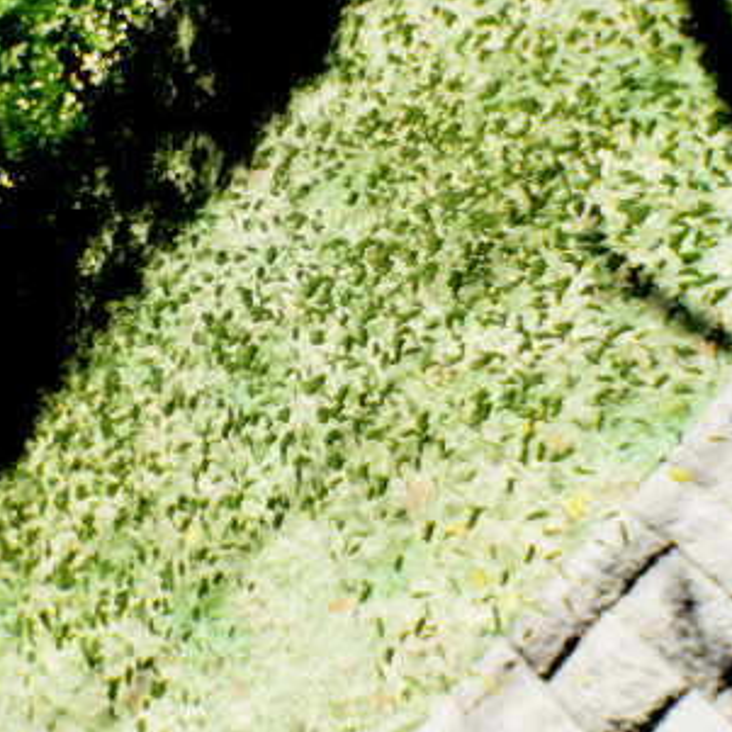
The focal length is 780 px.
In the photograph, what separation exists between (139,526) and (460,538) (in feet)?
7.15

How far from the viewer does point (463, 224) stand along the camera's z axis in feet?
15.4

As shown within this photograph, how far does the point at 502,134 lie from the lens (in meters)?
4.79

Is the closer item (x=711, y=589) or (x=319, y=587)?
(x=711, y=589)

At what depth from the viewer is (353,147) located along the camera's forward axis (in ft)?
17.4

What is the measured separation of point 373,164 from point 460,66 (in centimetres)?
86

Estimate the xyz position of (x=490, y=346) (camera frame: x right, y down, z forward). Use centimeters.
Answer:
(65, -14, 443)

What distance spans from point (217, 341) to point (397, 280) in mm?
1359

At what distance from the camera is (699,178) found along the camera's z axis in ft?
13.7

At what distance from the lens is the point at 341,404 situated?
4728mm

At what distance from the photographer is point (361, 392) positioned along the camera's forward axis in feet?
15.3

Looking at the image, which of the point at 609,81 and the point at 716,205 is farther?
the point at 609,81

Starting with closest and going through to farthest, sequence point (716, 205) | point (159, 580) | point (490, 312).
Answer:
point (716, 205) < point (490, 312) < point (159, 580)

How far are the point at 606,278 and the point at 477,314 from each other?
2.25 ft

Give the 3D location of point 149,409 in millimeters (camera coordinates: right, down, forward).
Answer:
(-1570, 294, 5510)

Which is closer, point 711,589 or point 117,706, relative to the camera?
point 711,589

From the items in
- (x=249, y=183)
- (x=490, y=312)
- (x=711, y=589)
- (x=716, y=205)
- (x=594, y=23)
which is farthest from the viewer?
(x=249, y=183)

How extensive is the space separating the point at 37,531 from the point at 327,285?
2.85 metres

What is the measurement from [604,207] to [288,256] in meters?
2.05

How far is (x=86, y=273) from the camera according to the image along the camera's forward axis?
6352 millimetres

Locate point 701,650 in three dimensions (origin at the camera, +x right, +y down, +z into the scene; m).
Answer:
(1.33, 1.12, 3.61)

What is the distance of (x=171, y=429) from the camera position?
5.33 metres

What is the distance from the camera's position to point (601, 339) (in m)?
4.10
